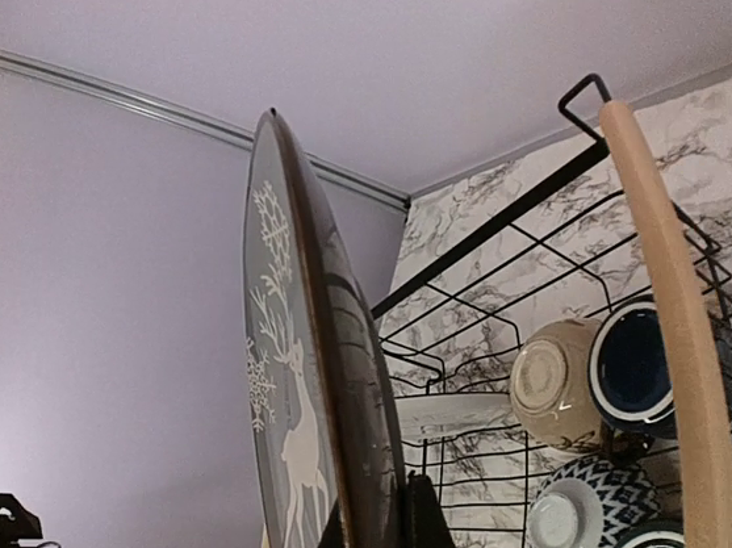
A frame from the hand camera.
Hey, which is nearer the camera, point [527, 326] or point [377, 121]? Point [527, 326].
How far off is point [632, 356] from whoever took this picture? In mm, please. 231 mm.
distance from camera to point [356, 517]? In mm, please. 64 mm.
